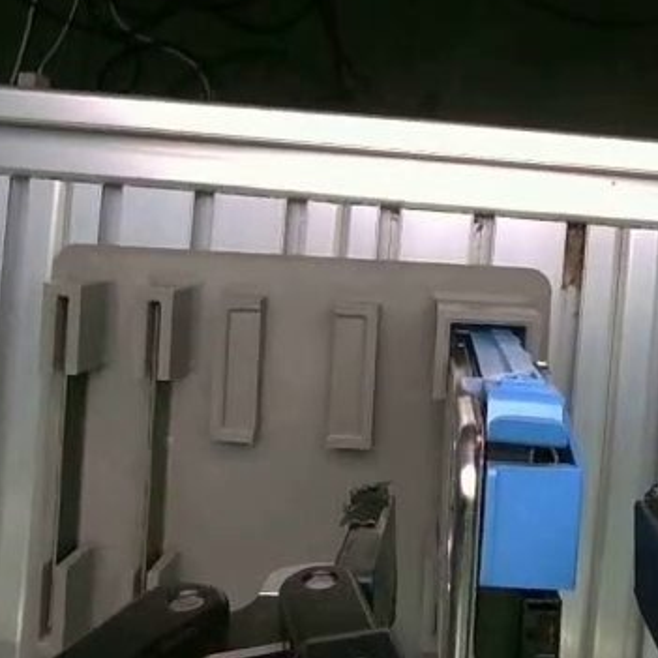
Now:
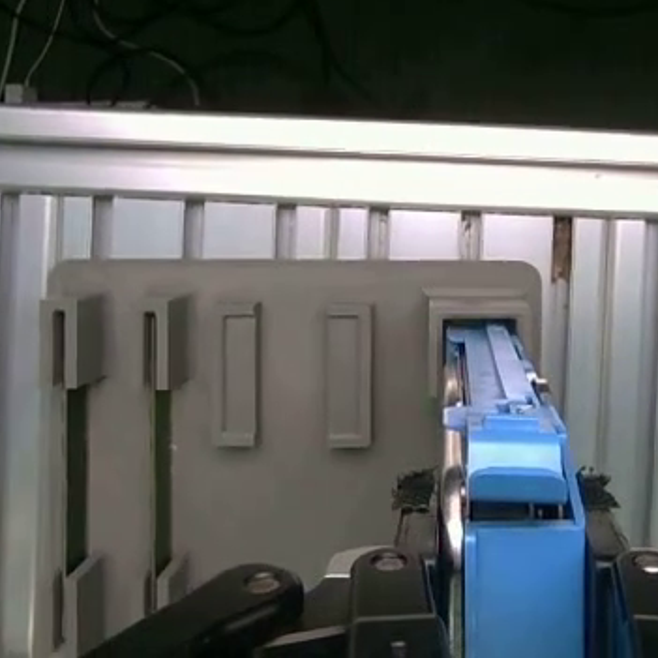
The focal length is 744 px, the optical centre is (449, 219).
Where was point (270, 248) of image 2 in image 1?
[279, 243]
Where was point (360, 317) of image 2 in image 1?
[367, 317]
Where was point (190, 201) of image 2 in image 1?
[200, 192]
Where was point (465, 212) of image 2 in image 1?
[478, 215]
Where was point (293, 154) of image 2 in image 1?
[306, 148]
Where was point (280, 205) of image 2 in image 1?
[290, 199]
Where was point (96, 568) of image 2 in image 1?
[86, 559]
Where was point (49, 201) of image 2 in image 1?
[58, 186]
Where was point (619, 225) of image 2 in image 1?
[633, 235]
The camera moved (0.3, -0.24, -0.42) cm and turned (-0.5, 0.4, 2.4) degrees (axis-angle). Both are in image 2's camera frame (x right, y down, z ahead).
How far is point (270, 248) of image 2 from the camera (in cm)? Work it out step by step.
Same point in image 1: (279, 243)
Lens distortion: small
With the camera's turn undone = (279, 243) rotated by (0.5, -0.4, -2.4) degrees = (275, 244)
Disparity in x = 275 - 270 = 5 px, too small to triangulate
Depth by eye ~ 31.8 cm
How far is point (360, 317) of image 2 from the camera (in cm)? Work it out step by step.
Same point in image 1: (367, 317)
Lens distortion: small
With the camera's turn undone = (367, 317) rotated by (0.5, -0.4, -2.4) degrees = (366, 314)
Disparity in x = 366 - 360 = 6 px, too small to triangulate
Depth by eye ~ 30.2 cm
